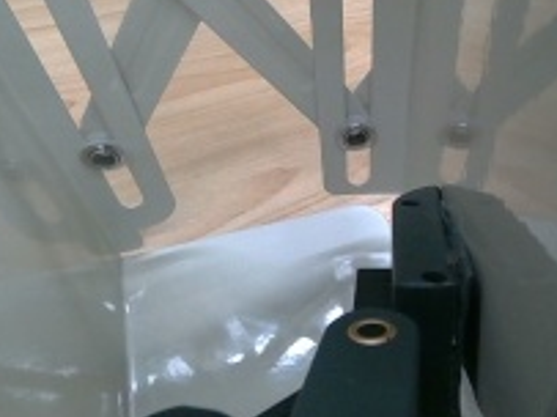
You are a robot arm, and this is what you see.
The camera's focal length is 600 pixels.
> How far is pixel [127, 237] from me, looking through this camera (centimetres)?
Approximately 17.8 centimetres.
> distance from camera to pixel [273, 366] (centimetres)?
17.5 centimetres, roughly.
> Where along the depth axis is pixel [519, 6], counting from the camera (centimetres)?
5.9 centimetres, roughly.
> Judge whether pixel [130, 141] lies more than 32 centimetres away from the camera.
No
